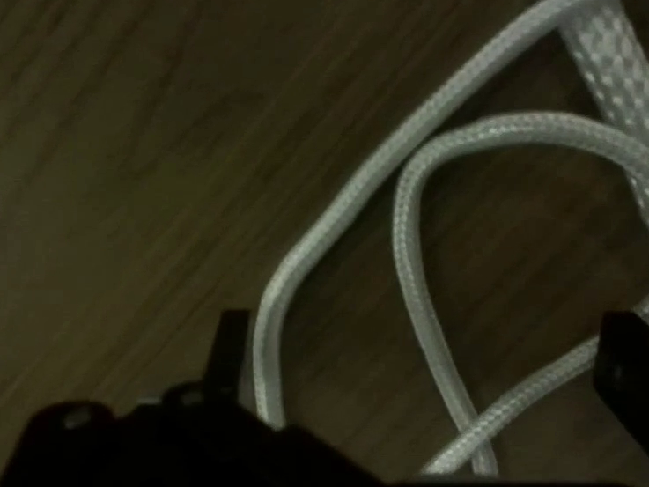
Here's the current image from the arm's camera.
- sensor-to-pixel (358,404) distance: 18.0 centimetres.
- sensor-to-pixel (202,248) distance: 16.7 centimetres.
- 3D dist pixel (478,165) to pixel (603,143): 2.9 centimetres.
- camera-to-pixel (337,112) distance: 15.9 centimetres.
